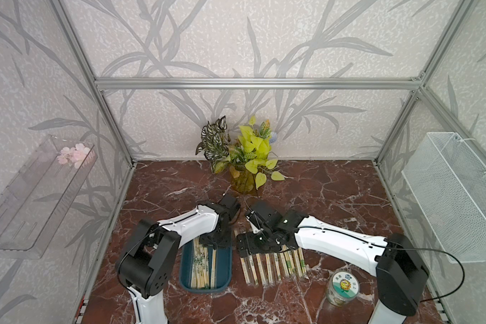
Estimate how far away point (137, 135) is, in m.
1.164
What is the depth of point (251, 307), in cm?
82.4
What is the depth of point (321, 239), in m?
0.550
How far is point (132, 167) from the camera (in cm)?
124.1
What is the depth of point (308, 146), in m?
1.229
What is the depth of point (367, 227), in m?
1.004
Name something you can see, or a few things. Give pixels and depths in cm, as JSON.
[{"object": "pink artificial flower", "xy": [80, 156], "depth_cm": 77.0}, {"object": "artificial green potted plant", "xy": [246, 158], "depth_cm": 92.9}]
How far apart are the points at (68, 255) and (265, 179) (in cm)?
69.7
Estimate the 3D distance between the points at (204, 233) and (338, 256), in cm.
31.9
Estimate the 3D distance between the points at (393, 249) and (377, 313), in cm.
17.7
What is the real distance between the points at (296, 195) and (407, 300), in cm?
66.9
